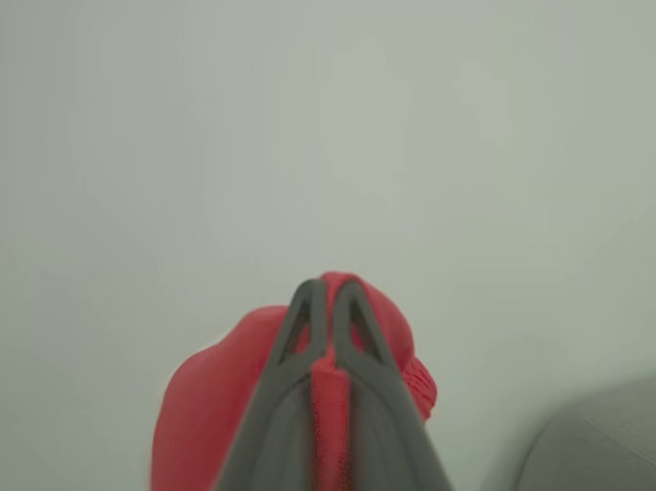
Relative to the camera, pixel column 177, row 249 sits at a depth of 42.6 cm.
The image puts pixel column 187, row 76 at a depth of 39.0 cm.
Between pixel column 542, row 453 and pixel column 487, row 51, the more distant from the lens is pixel column 542, row 453.
The 3D distance between pixel column 187, row 76 and pixel column 177, row 249 comes to 15.2 cm.
In camera coordinates, pixel column 1, row 129 has a depth of 35.0 cm.
